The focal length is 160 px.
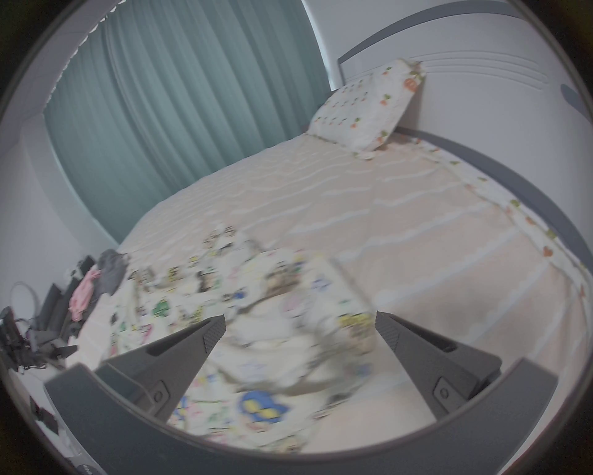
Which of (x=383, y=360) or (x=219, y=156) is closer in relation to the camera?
(x=383, y=360)

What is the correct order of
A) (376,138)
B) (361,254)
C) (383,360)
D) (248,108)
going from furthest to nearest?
(248,108)
(376,138)
(361,254)
(383,360)

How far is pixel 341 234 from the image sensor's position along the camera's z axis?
234mm

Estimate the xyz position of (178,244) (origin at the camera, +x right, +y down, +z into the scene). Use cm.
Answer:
(-34.3, 2.1, 39.9)

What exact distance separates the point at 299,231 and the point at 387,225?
0.140m

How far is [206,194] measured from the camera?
67.6 centimetres

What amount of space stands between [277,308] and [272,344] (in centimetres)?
3.7

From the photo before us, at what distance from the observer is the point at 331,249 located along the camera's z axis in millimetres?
220

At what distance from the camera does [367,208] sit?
25.6cm

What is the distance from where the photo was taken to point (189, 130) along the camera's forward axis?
1.052m

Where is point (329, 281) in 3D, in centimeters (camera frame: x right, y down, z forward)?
(3.7, 4.9, 17.3)

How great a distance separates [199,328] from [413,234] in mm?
252

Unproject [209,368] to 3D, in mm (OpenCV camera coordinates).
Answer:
(-97, 147, 133)

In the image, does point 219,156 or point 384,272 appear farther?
point 219,156

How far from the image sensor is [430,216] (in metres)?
0.203

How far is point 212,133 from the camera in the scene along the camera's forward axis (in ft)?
3.650

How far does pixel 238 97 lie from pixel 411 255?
1.507 m

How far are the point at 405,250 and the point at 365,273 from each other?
6.4 cm

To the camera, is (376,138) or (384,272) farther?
(376,138)

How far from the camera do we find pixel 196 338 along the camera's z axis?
0.059 meters

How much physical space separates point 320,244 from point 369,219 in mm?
89

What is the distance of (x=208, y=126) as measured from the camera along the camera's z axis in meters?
1.073

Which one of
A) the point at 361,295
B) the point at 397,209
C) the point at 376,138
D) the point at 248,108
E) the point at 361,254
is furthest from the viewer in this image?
the point at 248,108
